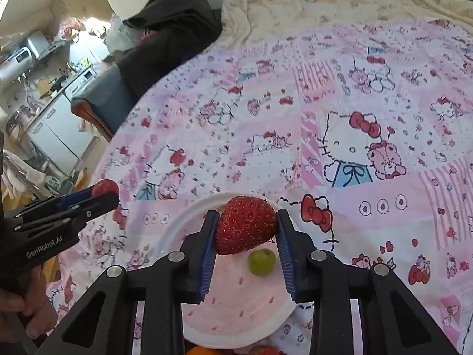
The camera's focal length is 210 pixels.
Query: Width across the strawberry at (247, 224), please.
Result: 0.031 meters.
